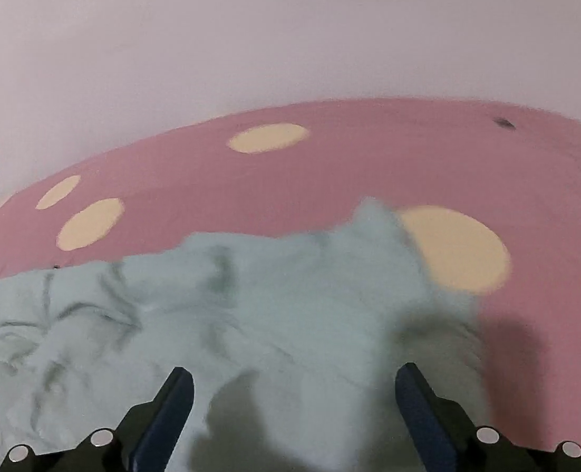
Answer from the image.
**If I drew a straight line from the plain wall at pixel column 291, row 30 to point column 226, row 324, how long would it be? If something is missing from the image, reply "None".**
Around 53 cm.

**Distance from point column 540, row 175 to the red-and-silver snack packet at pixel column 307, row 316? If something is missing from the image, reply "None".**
None

